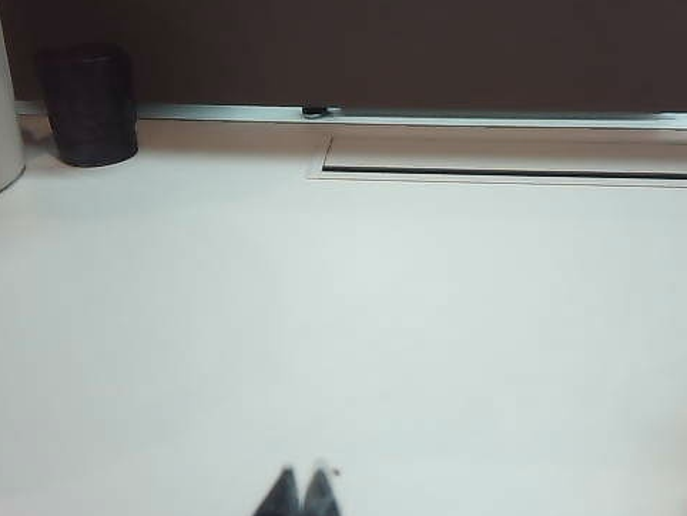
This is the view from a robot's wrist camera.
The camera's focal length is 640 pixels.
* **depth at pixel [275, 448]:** 0.306 m
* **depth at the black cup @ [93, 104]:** 0.573 m
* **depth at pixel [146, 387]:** 0.344 m
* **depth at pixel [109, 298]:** 0.414 m
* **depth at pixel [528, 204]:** 0.524 m
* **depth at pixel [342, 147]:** 0.633 m
